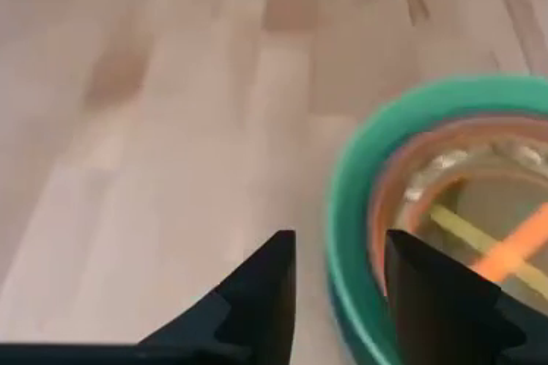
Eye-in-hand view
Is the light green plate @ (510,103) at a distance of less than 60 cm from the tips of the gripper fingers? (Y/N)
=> Y
